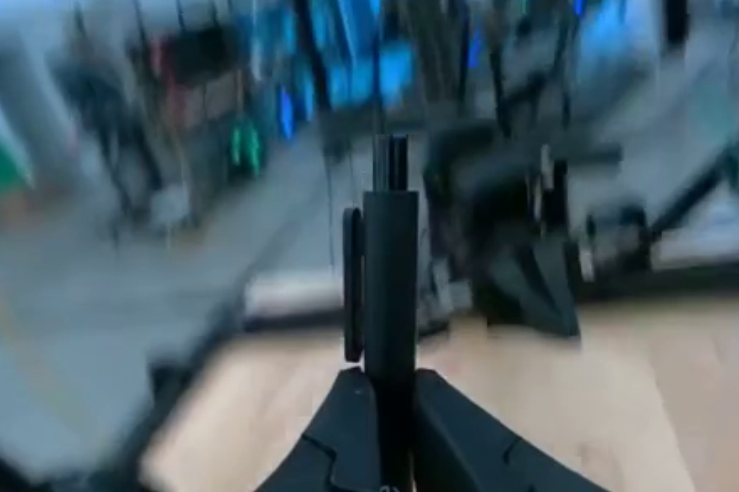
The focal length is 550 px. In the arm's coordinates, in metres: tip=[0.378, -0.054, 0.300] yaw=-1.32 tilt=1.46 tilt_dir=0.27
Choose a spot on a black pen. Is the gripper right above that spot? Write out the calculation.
Black pen: pixel (383, 306)
Where the gripper would land: (393, 389)
Error right in the picture ≈ 0.002 m
Error up in the picture ≈ -0.004 m
Picture right, in the arm's axes = (cos(yaw), sin(yaw)) = (cos(-1.32), sin(-1.32)) = (0.248, -0.969)
Picture up, in the arm's axes = (-sin(yaw), cos(yaw)) = (0.969, 0.248)
Move = error right × picture right + error up × picture up = 0.002 × (0.248, -0.969) + (-0.004) × (0.969, 0.248) = (-0.003, -0.003) m
New position = tip + move = (0.378, -0.054) + (-0.003, -0.003) = (0.375, -0.057) m
Length of the move = √((-0.003)² + (-0.003)²) = 0.004 m
Lined up (within 0.02 m)? 0.004 < 0.02, so yes
